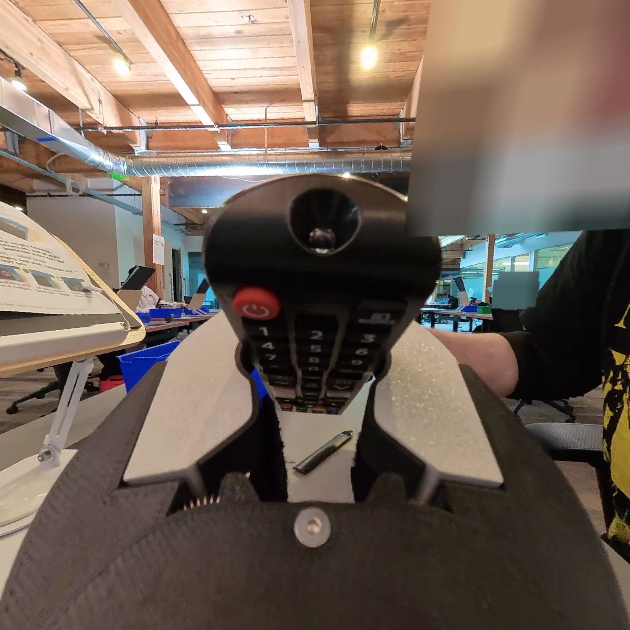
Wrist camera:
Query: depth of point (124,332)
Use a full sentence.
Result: From the lens, point (124,332) is about 35.5 centimetres away.
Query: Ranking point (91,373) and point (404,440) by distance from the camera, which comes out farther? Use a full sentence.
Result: Out of point (91,373) and point (404,440), the one further from the camera is point (91,373).
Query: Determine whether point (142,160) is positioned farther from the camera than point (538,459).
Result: Yes
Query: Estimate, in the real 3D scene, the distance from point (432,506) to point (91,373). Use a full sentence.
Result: The distance of point (432,506) from point (91,373) is about 415.2 centimetres.
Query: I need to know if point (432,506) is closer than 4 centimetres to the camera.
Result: No
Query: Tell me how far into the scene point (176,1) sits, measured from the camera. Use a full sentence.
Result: The depth at point (176,1) is 255.7 centimetres.
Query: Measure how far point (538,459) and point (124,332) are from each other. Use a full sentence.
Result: From point (538,459) to point (124,332) it is 40.6 centimetres.
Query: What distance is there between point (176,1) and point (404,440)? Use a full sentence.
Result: Taking depth into account, point (176,1) and point (404,440) are 381.9 centimetres apart.
